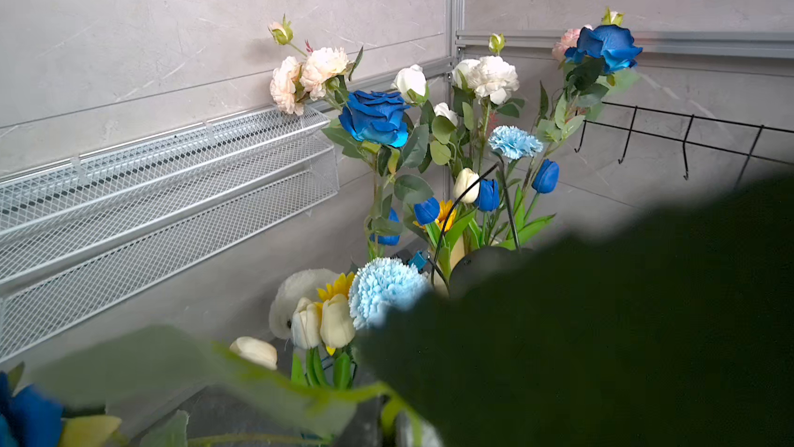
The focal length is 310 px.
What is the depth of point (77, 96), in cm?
38.7
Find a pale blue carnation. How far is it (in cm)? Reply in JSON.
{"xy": [510, 140], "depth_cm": 42.4}
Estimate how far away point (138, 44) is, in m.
0.410
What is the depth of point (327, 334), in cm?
30.6
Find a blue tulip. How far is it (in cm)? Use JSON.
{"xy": [548, 175], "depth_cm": 43.4}
